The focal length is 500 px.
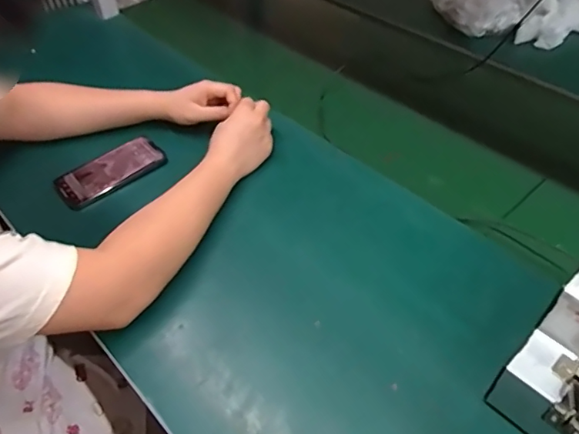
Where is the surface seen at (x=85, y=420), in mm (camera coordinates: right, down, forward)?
(-288, 288, 701)

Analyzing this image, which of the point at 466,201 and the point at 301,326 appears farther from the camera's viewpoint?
the point at 466,201

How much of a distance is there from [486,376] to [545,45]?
715 millimetres

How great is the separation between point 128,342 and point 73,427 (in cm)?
23.3

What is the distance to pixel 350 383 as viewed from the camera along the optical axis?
20.82 inches

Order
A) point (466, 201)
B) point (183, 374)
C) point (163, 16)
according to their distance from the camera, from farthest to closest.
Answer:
point (163, 16) > point (466, 201) > point (183, 374)

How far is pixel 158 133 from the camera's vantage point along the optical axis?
0.817 m

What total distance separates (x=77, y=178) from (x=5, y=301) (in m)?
0.309

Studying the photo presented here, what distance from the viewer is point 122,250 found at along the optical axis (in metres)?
0.575

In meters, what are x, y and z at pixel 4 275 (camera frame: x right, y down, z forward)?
(-0.270, 0.055, 0.471)

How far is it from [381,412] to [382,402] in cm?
1.0

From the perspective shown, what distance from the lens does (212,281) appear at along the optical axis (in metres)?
0.623

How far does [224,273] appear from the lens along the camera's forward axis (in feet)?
2.062

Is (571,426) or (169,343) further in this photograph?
(169,343)

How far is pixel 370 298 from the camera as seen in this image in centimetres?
59.6

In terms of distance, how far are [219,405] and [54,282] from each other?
21.0cm

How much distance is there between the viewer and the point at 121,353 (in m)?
0.558

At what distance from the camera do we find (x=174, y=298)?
0.609 metres

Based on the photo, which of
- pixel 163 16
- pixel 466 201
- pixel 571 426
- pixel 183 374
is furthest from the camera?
pixel 163 16

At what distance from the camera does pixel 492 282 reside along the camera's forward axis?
1.941 feet

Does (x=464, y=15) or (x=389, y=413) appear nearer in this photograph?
(x=389, y=413)

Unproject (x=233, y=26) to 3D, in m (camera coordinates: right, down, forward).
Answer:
(-0.141, -0.481, 1.256)

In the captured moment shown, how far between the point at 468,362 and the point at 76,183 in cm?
58.6
